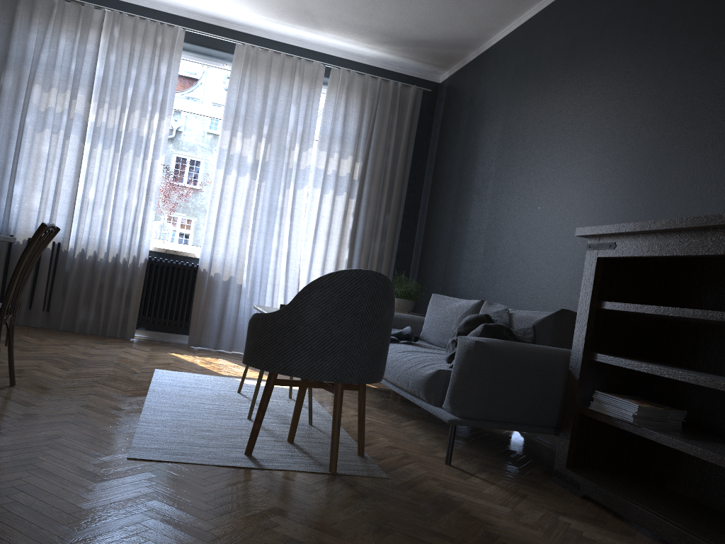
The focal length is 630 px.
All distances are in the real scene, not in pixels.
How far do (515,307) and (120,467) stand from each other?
2863mm

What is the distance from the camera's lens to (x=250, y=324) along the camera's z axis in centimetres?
256

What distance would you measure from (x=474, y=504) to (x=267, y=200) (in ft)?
13.1

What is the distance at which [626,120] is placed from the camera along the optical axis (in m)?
3.43

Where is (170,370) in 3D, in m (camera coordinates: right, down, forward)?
(-1.30, 0.60, 4.25)

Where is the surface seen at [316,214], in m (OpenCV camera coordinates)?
(-0.43, -0.64, 5.91)

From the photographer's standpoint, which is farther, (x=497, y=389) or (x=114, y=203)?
(x=114, y=203)

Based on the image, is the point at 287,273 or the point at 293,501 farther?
the point at 287,273

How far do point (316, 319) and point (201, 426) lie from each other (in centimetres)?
87

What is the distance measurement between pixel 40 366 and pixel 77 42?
3.09 m

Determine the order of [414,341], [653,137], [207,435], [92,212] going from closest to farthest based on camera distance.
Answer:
[207,435] → [653,137] → [414,341] → [92,212]

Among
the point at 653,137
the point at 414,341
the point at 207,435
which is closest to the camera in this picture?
the point at 207,435

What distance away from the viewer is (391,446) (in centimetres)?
306

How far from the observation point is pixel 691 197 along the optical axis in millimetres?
2893

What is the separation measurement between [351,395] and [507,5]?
3.09 meters

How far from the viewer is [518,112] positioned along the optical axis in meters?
4.65

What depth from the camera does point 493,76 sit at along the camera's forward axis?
517 centimetres

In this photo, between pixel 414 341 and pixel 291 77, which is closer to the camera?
pixel 414 341

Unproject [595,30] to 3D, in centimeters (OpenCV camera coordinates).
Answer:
(143, -155, 385)

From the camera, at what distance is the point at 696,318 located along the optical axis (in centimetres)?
226

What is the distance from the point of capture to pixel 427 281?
5.89 meters

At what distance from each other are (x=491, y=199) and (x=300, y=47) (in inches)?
99.6

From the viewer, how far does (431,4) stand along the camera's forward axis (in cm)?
485
